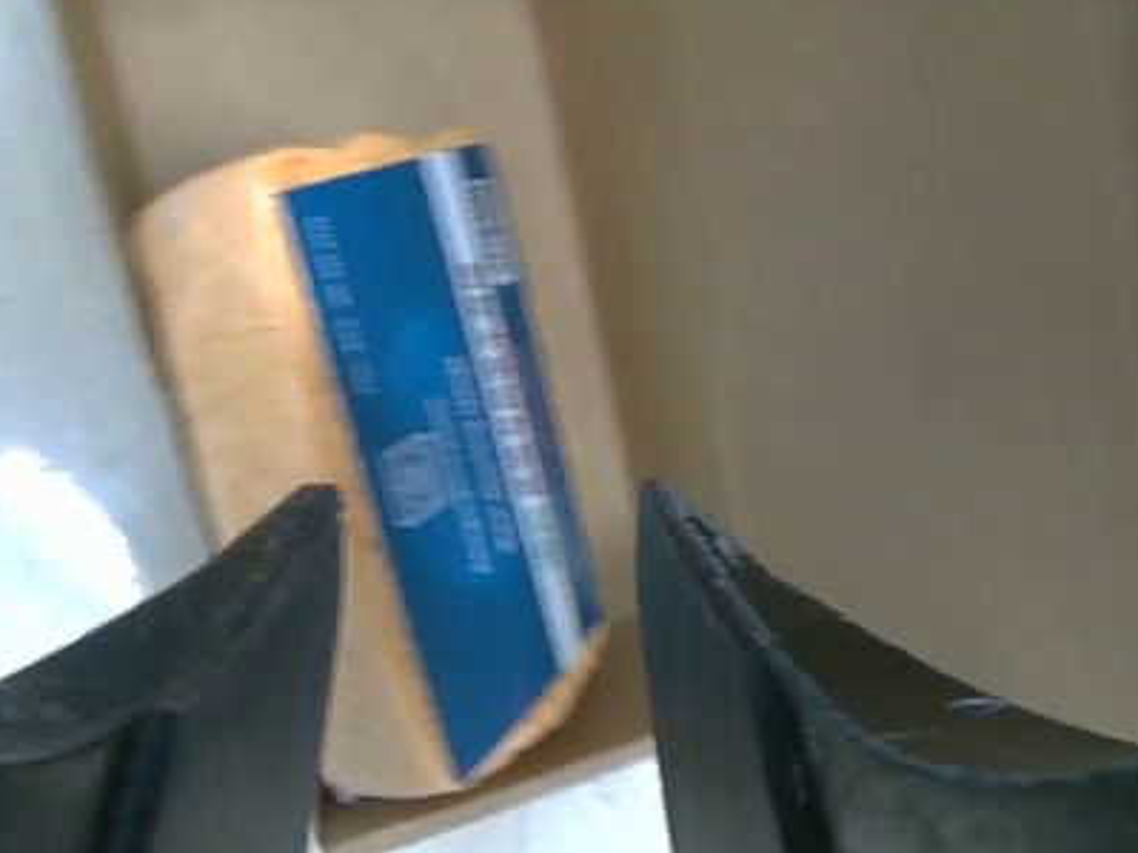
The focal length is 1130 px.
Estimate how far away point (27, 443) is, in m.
0.228
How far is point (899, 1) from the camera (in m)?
0.142
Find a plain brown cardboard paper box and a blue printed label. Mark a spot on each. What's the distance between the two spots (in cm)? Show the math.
Plain brown cardboard paper box: at (908, 27), depth ≈ 14.2 cm
Blue printed label: at (406, 246), depth ≈ 18.8 cm
Difference across the image ≈ 7.1 cm
Depth difference = 18.8 − 14.2 = 4.6 cm
Total distance = √(difference across the image² + depth difference²) = √(7.1² + 4.6²) = 8.5 cm
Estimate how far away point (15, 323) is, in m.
0.225
